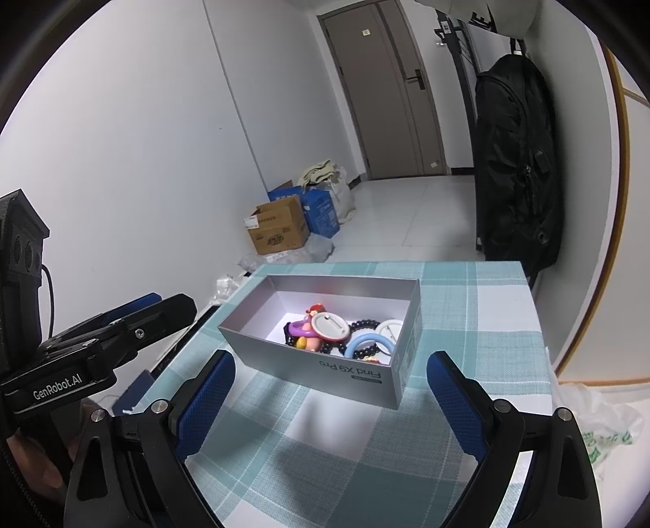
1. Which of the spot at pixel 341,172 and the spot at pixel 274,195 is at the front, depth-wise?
Should be the spot at pixel 274,195.
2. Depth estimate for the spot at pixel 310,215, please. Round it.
Somewhere near 1.3 metres.
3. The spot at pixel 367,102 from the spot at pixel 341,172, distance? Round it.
Just about 1.1 metres.
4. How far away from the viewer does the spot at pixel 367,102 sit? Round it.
Depth: 2.0 metres.
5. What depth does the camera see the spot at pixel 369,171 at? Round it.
About 2.5 metres from the camera.
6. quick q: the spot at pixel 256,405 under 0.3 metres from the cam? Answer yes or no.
yes
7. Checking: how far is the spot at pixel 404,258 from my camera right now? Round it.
It's 1.1 metres away.
